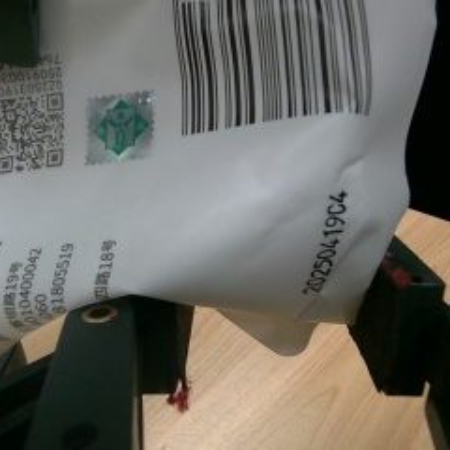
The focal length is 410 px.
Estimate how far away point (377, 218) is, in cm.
6.4
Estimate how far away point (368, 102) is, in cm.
6.0
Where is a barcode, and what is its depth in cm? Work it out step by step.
Pixel: (274, 53)
Opposite edges: (181, 67), (368, 53)
Apparent span = sqrt((368 - 181)^2 + (67 - 53)^2) = 188 px
True span: about 2.8 cm
Depth = focal length * true span / apparent span = 410 * 2.8 / 188 = 6.1 cm
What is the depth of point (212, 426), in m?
0.194
